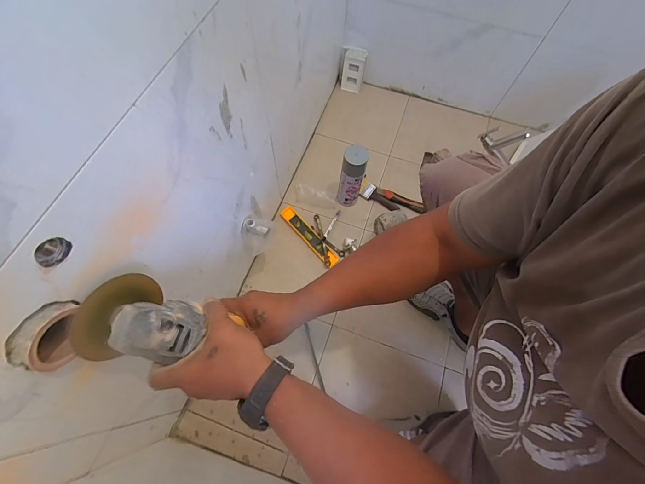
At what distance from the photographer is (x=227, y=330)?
333 millimetres

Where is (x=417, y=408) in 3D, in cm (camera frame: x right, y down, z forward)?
(22.3, 39.2, 71.5)

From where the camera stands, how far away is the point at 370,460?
27.6 cm

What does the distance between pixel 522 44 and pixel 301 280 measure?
0.958 m

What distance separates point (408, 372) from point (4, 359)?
28.89 inches

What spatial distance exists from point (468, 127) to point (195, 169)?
1078mm

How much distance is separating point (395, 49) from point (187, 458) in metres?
1.266

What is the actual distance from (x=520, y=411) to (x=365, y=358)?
503 mm

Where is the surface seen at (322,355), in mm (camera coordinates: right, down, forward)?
(1, 284, 758)

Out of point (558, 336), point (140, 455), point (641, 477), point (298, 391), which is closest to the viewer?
point (641, 477)

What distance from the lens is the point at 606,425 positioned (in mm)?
190

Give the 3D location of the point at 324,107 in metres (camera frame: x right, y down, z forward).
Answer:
(0.006, -0.498, 1.126)

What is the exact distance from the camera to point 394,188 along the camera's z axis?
0.965 meters

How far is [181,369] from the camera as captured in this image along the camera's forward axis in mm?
324

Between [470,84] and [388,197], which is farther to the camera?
[470,84]

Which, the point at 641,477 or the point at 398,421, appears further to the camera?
the point at 398,421

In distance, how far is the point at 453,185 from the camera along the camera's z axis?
516 millimetres

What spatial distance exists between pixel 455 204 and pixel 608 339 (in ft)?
0.637

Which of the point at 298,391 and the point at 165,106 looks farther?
the point at 165,106

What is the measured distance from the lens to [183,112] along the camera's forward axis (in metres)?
0.389

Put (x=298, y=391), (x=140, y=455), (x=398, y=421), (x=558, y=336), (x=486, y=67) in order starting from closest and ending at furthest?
1. (x=558, y=336)
2. (x=298, y=391)
3. (x=140, y=455)
4. (x=398, y=421)
5. (x=486, y=67)

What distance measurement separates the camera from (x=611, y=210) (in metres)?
0.201

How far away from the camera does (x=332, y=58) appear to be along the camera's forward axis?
1077 mm
